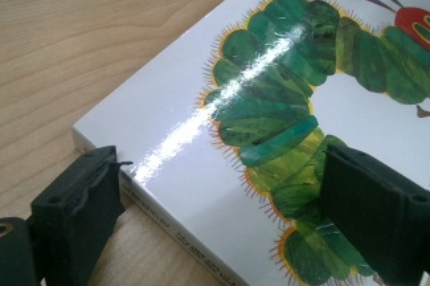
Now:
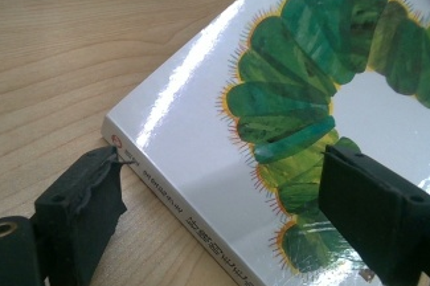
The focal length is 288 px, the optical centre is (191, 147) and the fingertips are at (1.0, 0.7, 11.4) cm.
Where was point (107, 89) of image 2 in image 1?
[97, 79]
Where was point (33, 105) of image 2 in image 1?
[17, 102]
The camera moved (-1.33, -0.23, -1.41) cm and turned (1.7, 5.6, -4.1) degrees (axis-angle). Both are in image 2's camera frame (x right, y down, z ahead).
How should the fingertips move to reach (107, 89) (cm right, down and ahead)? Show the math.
In image 1: (97, 79)
Lens distortion: small
Without the rotation = (97, 79) rotated by (-1.7, -5.6, 4.1) degrees = (71, 78)
Parallax in x = 71 - 107 = -36 px
Pixels from centre = 71 - 191 = -120 px
Depth = (focal length * move right - pixels from centre * move ahead) / parallax = (288 * (-1.33) - (-120) * (-1.41)) / (-36) = (-383.04 - 169.2) / (-36) = -552.24 / (-36) = 15.3 cm
Right of the camera = (x - centre x) * depth / focal length = (107 - 191) * 15.3 / 288 = -4.5 cm
Down from the camera = (y - centre y) * depth / focal length = (89 - 147) * 15.3 / 288 = -3.1 cm
From the fingertips = (right, down, depth) - fingertips = (-4.5, -3.1, 15.3) - (1.0, 0.7, 11.4) = (-5.5, -3.8, 3.9) cm
Between the fingers? no
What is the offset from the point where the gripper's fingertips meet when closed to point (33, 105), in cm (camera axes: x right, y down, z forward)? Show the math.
In image 1: (17, 102)
Lens distortion: small
Without the rotation = (17, 102) rotated by (-1.7, -5.6, 4.1) degrees = (-19, 94)
Parallax in x = -19 - 33 = -52 px
Pixels from centre = -19 - 191 = -210 px
Depth = (focal length * move right - pixels from centre * move ahead) / parallax = (288 * (-1.33) - (-210) * (-1.41)) / (-52) = (-383.04 - 296.1) / (-52) = -679.14 / (-52) = 13.1 cm
Right of the camera = (x - centre x) * depth / focal length = (33 - 191) * 13.1 / 288 = -7.2 cm
Down from the camera = (y - centre y) * depth / focal length = (105 - 147) * 13.1 / 288 = -1.9 cm
From the fingertips = (right, down, depth) - fingertips = (-7.2, -1.9, 13.1) - (1.0, 0.7, 11.4) = (-8.2, -2.6, 1.7) cm
Between the fingers? no
